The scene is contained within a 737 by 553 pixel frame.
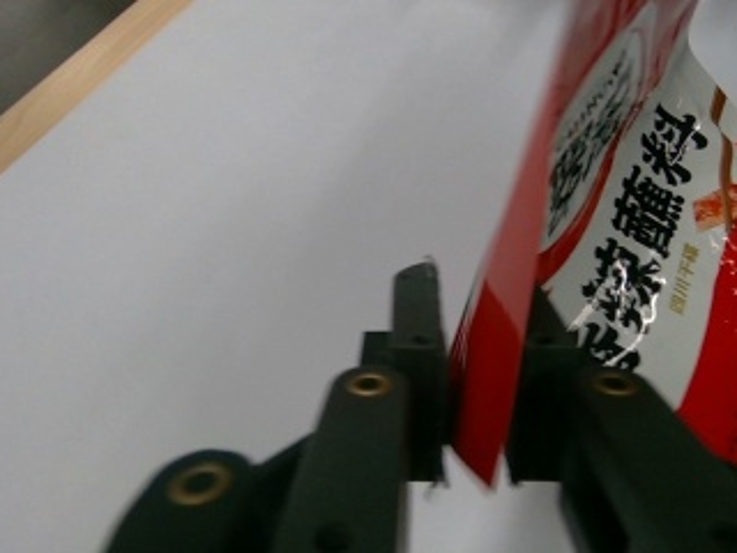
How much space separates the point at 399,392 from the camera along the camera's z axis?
0.237 feet

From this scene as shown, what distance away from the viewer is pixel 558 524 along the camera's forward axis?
186 millimetres

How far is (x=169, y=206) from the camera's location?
0.308 metres

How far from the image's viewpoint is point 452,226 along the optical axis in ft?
0.860

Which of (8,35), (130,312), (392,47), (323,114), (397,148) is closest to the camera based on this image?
(130,312)

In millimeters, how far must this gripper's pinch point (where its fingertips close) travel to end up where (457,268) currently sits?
140

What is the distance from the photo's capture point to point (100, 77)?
0.419 m

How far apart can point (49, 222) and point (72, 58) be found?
7.96 inches

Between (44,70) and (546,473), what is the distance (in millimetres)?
1797

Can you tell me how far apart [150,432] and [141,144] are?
0.194 metres

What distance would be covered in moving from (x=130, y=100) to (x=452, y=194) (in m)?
0.246

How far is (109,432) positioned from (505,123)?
0.265m

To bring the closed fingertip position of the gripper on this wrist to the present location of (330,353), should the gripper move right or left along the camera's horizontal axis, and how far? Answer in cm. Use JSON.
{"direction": "left", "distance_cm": 3.6}

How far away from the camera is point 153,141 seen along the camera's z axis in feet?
1.112

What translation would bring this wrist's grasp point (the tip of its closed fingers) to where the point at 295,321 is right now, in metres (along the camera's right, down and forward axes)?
(-0.054, 0.015, 0.141)

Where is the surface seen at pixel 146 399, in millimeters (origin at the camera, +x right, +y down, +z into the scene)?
(-106, 59, 248)

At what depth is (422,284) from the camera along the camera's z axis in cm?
10.6

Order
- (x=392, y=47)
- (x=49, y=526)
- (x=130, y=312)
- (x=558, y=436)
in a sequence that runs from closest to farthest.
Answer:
(x=558, y=436), (x=49, y=526), (x=130, y=312), (x=392, y=47)

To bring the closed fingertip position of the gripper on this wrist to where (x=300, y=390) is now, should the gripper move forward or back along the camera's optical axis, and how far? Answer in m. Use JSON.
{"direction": "forward", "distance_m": 0.122}

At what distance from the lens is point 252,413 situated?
23.4 centimetres

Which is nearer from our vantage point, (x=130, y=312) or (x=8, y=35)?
(x=130, y=312)

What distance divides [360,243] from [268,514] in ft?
0.687

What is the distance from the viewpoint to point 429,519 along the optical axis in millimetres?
197

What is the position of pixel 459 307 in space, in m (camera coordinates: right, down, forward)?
(0.044, 0.015, 0.238)

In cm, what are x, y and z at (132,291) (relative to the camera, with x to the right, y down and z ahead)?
(-12.7, 0.8, 28.1)

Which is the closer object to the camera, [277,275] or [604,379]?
[604,379]

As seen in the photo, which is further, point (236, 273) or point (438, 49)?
point (438, 49)
